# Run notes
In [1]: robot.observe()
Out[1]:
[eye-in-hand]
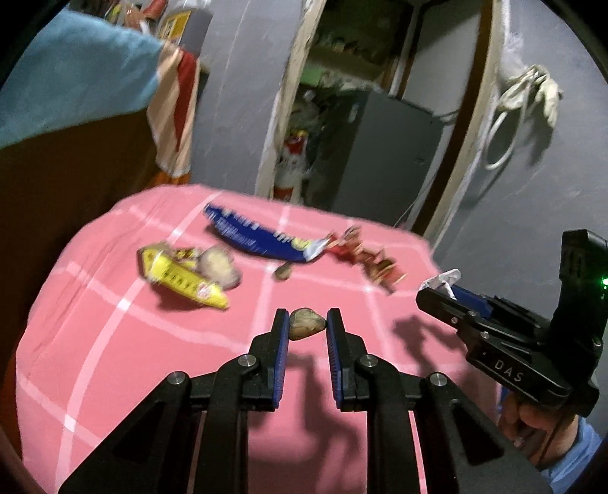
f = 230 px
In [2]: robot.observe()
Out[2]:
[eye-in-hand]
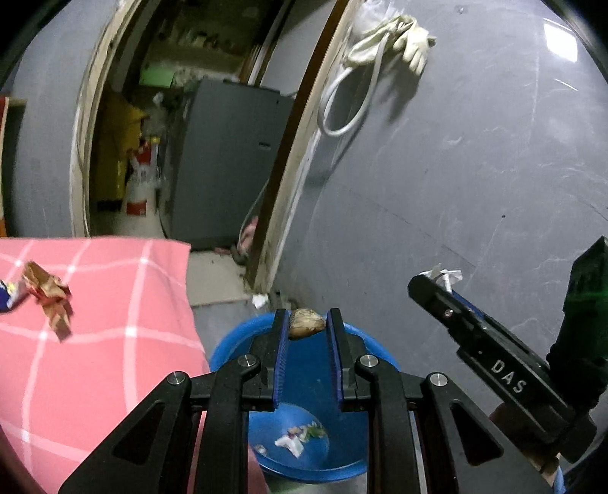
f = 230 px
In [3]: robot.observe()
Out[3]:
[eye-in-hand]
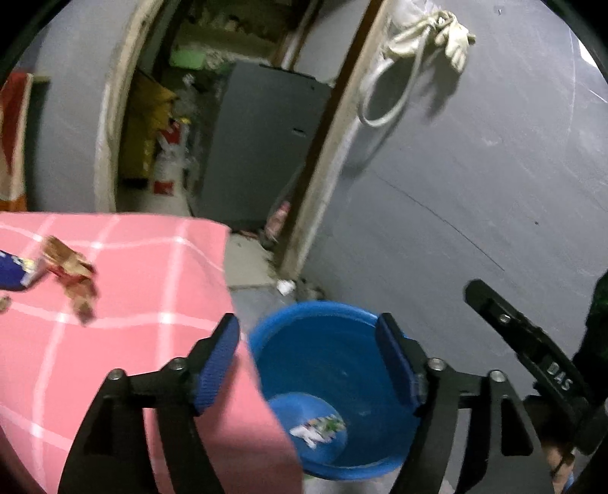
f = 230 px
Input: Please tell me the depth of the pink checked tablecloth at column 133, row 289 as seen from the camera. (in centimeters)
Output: 15.7cm or so.
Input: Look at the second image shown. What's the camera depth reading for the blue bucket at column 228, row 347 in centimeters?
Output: 28.7cm or so.
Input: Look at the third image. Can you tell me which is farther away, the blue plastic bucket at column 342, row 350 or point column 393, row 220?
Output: point column 393, row 220
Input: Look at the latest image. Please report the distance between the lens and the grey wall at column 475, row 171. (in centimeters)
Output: Close to 45.2cm.
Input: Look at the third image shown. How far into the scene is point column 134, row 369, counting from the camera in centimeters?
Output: Roughly 10.6cm.
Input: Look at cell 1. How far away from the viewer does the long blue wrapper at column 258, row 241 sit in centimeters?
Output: Around 24.6cm.
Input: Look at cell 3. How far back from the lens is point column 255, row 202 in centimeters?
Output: 112.2cm or so.
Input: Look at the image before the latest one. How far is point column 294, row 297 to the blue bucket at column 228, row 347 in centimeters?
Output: ~73.9cm
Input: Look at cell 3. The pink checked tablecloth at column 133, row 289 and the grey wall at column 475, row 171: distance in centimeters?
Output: Looks like 69.8cm.
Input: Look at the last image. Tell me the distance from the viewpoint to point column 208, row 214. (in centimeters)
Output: 103.8cm or so.
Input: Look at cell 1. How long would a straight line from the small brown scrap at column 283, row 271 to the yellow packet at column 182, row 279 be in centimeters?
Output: Roughly 10.5cm.
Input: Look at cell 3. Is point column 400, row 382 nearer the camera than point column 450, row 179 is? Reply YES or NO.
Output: YES.
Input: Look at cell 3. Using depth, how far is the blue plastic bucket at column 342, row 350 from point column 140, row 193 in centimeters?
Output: Around 151.6cm.
